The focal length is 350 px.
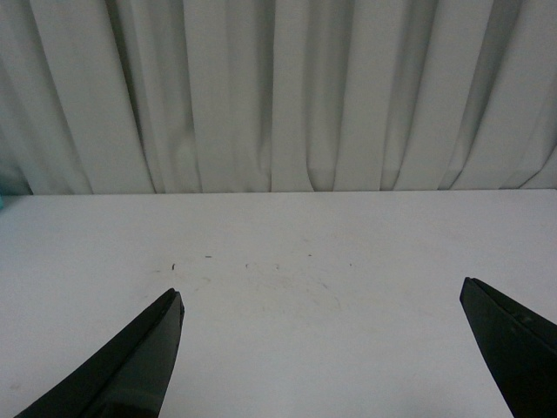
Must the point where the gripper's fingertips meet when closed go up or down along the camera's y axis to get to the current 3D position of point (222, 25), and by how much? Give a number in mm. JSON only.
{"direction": "up", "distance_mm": 295}

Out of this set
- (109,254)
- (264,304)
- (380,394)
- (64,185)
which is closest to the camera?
(380,394)

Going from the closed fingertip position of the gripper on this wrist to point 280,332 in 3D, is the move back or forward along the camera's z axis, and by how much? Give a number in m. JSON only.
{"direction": "forward", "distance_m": 0.302}

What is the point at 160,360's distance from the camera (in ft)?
0.279

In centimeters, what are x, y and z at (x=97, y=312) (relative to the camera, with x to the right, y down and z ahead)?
(-22.8, 12.4, 43.2)

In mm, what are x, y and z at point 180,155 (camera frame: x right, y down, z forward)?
(-177, -104, 624)

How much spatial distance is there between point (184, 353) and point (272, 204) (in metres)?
0.357

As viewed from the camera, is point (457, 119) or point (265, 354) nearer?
point (265, 354)

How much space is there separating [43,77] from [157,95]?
18.2cm

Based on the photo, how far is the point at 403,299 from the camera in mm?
446

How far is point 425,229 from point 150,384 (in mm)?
594

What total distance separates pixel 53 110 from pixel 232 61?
0.317m

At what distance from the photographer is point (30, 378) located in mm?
355

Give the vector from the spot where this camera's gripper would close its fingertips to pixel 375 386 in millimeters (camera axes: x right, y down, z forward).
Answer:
(89, 150, 243)

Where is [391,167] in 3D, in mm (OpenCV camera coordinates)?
(207, -84, 638)

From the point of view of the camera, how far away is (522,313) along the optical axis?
0.080m

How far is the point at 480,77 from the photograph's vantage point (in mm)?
563

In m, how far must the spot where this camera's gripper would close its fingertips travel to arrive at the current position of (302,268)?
0.404

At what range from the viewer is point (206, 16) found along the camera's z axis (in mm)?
490

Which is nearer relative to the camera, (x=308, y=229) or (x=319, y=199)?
(x=308, y=229)

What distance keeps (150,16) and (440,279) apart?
21.91 inches

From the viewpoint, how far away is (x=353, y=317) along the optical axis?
42.1cm

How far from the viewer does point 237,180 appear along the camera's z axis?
639mm

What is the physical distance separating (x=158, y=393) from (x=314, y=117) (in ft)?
1.824

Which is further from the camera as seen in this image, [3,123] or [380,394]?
[3,123]

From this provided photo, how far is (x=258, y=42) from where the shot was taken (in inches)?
20.66

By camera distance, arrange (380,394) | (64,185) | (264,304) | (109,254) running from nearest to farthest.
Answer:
(380,394)
(264,304)
(109,254)
(64,185)
